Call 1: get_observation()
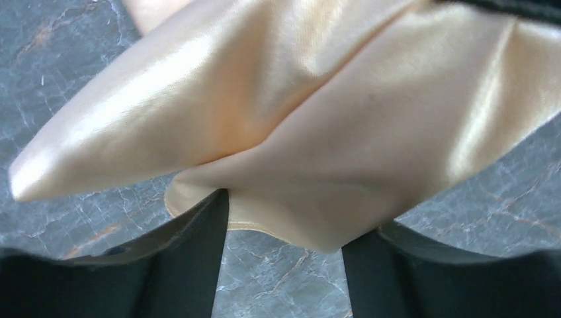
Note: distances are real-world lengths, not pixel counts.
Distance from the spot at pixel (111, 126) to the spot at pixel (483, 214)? It comes to 28.1 cm.
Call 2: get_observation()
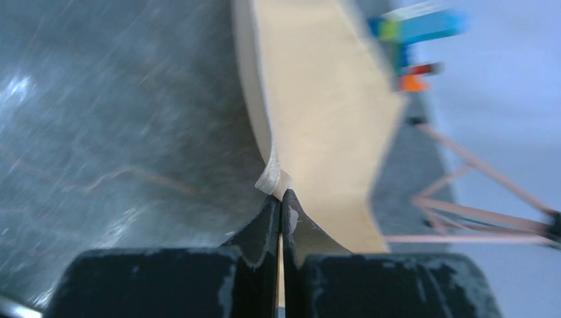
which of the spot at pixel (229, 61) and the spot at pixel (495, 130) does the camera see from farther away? It would be the spot at pixel (495, 130).
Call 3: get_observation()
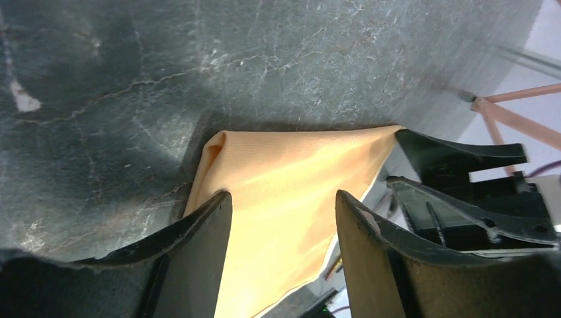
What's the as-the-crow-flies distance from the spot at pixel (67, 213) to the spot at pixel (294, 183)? Estimated: 12.7 cm.
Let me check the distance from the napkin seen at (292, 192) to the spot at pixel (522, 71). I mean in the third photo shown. Straight line: 83.0 cm.
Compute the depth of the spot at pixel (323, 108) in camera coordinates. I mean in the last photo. The spot at pixel (323, 108) sits about 17.1 cm away.
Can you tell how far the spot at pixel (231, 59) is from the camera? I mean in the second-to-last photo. I'd say 35.6 cm.
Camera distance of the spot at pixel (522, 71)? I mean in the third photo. Maybe 71.9 cm.
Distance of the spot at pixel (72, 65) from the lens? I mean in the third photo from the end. Around 23.2 cm.
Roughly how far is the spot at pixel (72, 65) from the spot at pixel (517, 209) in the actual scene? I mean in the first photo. Close to 39.7 cm.
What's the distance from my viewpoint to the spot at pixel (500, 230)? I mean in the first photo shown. I'd say 24.6 cm.
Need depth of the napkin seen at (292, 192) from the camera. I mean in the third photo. It's about 20.1 cm away.
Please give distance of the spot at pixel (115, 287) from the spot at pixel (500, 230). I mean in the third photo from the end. Close to 29.5 cm.
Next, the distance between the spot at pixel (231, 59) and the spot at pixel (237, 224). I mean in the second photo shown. Approximately 21.4 cm.
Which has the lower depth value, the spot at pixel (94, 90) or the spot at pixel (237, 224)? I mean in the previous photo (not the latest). The spot at pixel (94, 90) is nearer the lens.
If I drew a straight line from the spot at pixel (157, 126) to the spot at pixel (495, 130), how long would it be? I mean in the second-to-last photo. approx 74.8 cm
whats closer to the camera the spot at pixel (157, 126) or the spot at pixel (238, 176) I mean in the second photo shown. The closer one is the spot at pixel (157, 126).
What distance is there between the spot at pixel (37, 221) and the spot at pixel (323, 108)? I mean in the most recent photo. approx 14.0 cm
